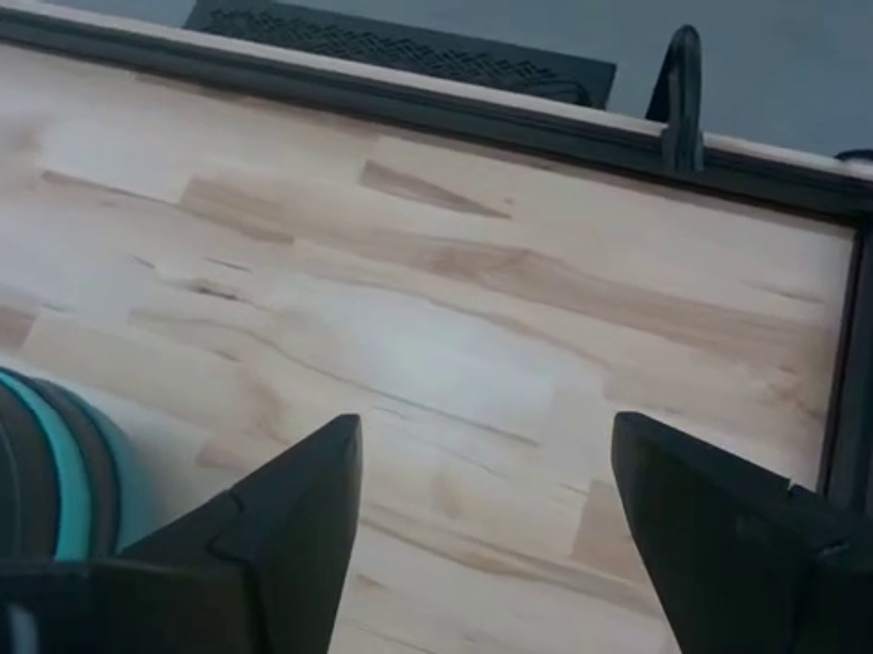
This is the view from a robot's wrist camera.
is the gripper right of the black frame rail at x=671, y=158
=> No.
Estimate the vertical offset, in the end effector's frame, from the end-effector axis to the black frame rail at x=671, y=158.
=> Up: 30 mm.
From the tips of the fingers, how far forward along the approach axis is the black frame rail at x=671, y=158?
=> 259 mm.
